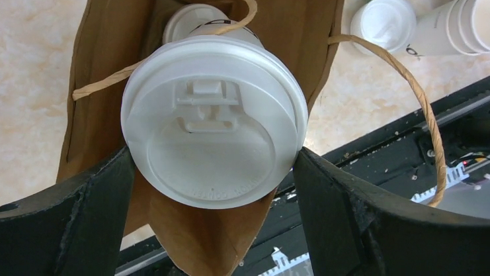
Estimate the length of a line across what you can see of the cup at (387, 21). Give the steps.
True size ≈ 9.6 cm
Endpoints: (360, 8), (412, 33)
Size in pixels = √((412 − 360)² + (33 − 8)²) = 58 px
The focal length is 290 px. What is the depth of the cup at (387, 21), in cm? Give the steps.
Distance = focal length × true size / size in pixels = 290 × 9.6 / 58 = 48.0 cm
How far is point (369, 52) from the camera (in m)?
0.482
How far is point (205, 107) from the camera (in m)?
0.117
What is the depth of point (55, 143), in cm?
44.5
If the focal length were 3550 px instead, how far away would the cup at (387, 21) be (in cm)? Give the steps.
Distance = focal length × true size / size in pixels = 3550 × 9.6 / 58 = 587.6 cm
